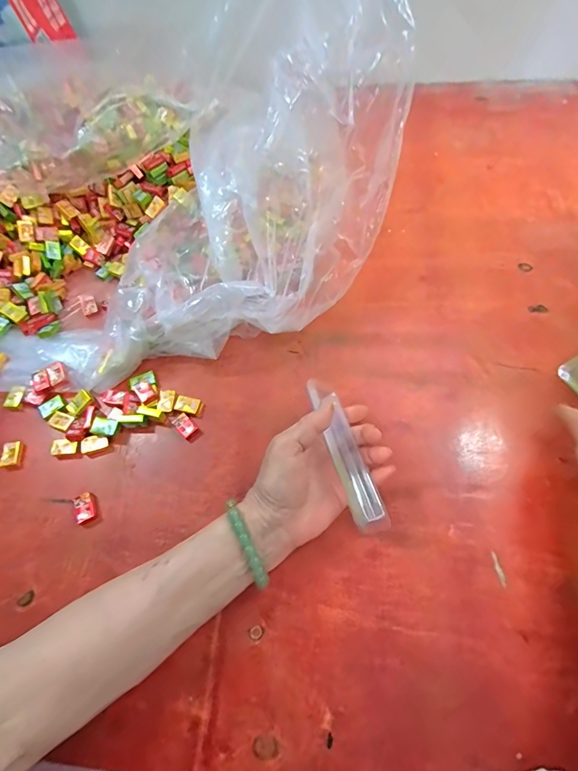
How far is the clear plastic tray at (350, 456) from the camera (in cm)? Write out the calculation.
Endpoints: (314, 380), (375, 530)
Physical span ≈ 13.8 cm
Span in the image = sqrt((375 - 314)^2 + (530 - 380)^2) = 162 px
Focal length ≈ 380 px
Depth = focal length * physical span / span in the image = 380 * 13.8 / 162 = 32.4 cm
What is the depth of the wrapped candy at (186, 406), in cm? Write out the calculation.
Endpoints: (175, 402), (201, 408)
Physical span ≈ 2.9 cm
Span in the image = sqrt((201 - 175)^2 + (408 - 402)^2) = 27 px
Depth = focal length * physical span / span in the image = 380 * 2.9 / 27 = 40.8 cm
